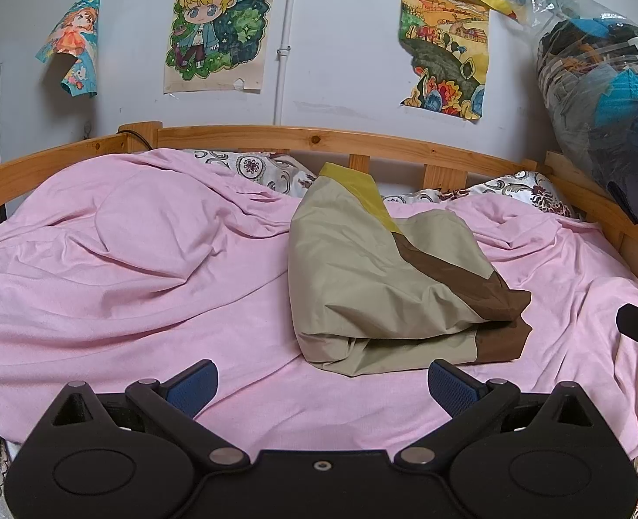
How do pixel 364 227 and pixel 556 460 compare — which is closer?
pixel 556 460

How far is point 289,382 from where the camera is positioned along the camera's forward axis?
0.283m

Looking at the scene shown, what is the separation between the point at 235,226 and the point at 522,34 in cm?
95.9

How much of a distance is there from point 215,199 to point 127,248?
18.2cm

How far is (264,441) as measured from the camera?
0.221 m

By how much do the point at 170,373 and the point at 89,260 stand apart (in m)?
0.161

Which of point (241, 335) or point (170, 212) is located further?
point (170, 212)

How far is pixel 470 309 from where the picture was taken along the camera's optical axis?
0.982 feet

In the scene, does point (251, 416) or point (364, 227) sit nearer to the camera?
point (251, 416)

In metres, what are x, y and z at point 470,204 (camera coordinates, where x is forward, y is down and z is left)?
(0.672, -0.126, -0.334)

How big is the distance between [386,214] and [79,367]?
434 millimetres

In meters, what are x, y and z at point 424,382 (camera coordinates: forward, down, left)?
(0.292, 0.118, -0.103)

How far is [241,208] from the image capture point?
1.780ft

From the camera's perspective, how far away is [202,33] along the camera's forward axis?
2.098ft

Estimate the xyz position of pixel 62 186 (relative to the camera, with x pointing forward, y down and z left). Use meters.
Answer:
(0.374, -0.118, 0.385)

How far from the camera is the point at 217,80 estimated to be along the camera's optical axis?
0.698m

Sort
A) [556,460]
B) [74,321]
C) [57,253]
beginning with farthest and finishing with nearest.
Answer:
[57,253]
[74,321]
[556,460]

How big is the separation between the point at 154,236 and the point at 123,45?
0.684 m

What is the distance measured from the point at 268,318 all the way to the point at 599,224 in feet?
2.360

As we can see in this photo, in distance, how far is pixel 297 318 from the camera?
300 mm

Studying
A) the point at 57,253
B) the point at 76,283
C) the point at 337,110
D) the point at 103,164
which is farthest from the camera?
the point at 337,110

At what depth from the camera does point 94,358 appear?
0.208 meters

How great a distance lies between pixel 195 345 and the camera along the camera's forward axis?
297 millimetres
